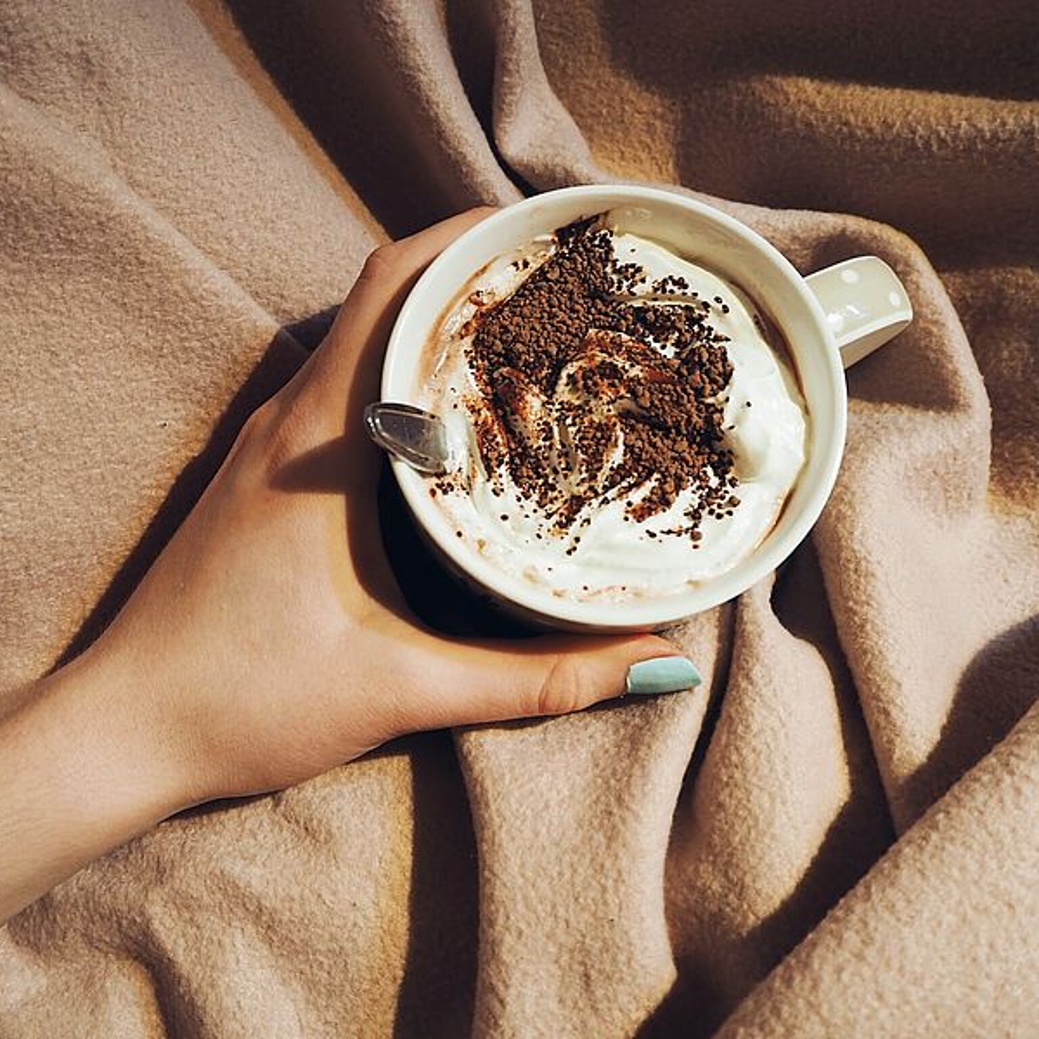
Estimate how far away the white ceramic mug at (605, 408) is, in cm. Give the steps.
Opposite edges: (395, 318), (911, 318)
True size: about 10.9 cm
Size in pixels = 911 - 395 = 516 px
Focal length: about 1220 px
Distance = focal length * true size / size in pixels = 1220 * 10.9 / 516 = 25.8 cm
